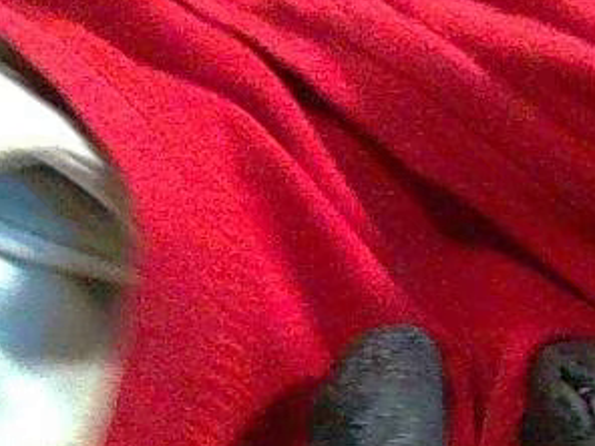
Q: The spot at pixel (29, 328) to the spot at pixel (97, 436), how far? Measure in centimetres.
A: 1.8
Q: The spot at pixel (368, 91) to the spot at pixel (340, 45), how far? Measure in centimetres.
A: 0.8
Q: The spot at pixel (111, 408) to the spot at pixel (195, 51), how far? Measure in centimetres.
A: 5.0
